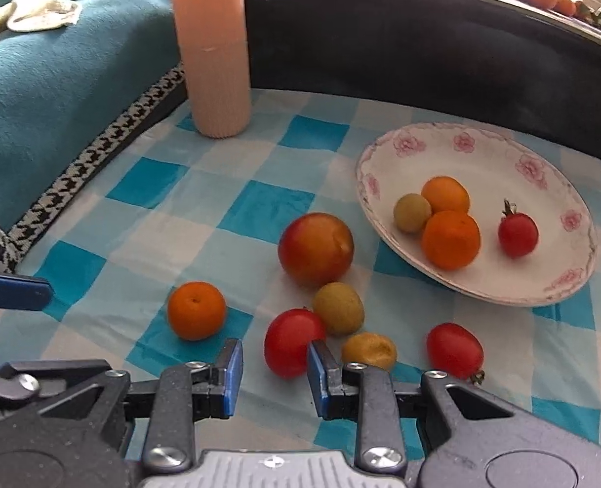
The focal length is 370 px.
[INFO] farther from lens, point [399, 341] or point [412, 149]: point [412, 149]
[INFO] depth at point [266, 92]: 15.6 inches
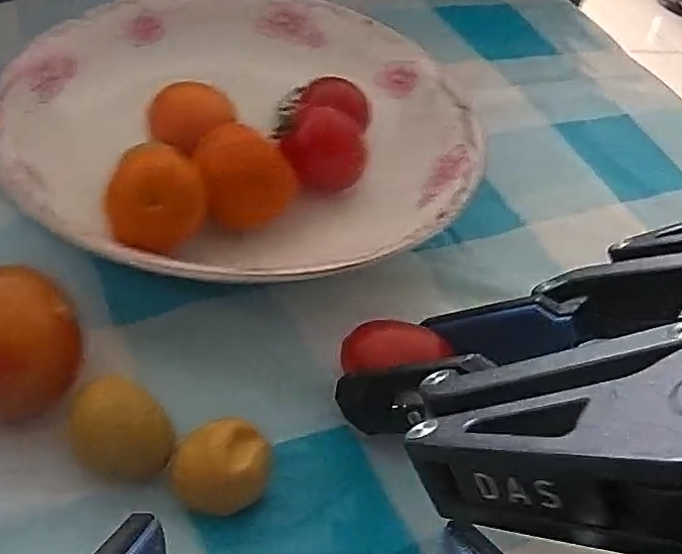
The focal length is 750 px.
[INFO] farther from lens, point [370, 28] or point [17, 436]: point [370, 28]
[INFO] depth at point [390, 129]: 12.0 inches
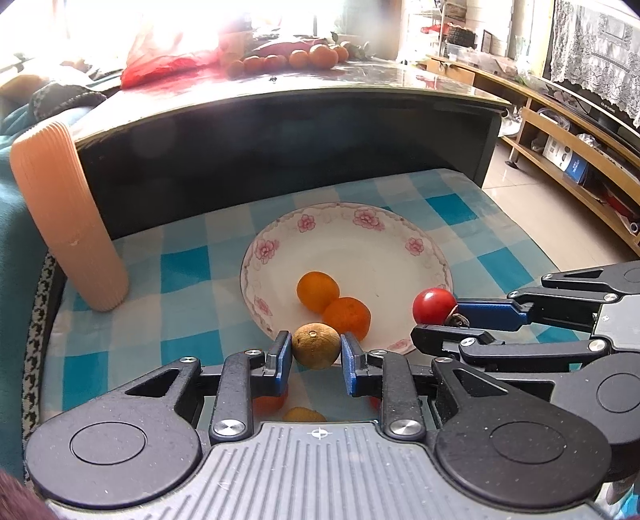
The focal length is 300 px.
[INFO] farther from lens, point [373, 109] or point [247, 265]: point [373, 109]
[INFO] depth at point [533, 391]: 3.1 inches
